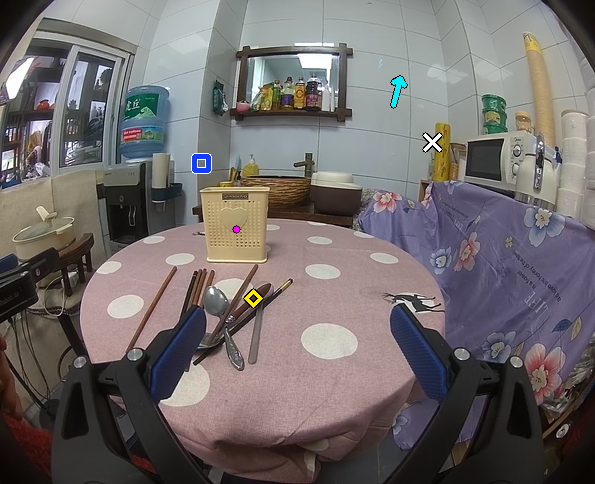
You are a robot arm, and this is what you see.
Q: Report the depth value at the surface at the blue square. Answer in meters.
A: 1.122
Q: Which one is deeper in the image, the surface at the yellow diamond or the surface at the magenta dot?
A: surface at the magenta dot
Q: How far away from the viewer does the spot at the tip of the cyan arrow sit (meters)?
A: 1.129
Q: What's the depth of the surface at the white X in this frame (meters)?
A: 1.237
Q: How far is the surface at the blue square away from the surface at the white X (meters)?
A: 1.453
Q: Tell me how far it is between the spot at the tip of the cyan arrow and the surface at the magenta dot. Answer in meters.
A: 1.492
